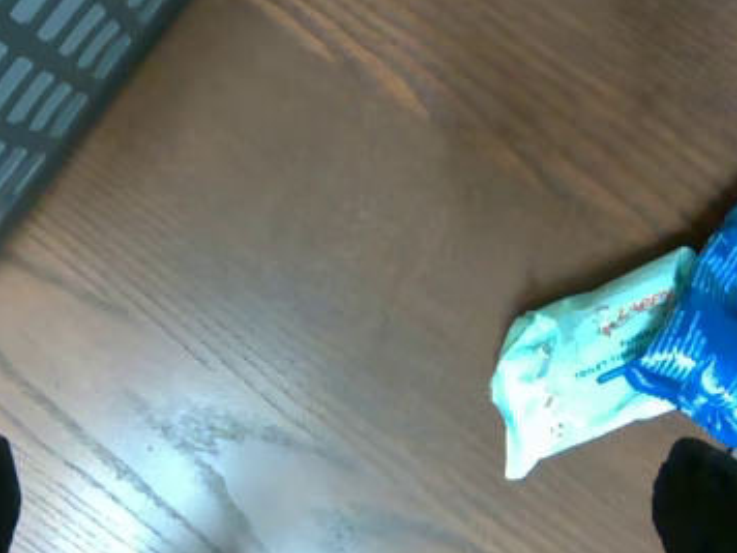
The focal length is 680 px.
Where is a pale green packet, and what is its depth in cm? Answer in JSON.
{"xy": [564, 394], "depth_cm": 32.6}
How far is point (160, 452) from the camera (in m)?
0.37
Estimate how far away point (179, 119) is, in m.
0.38
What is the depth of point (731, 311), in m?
0.31
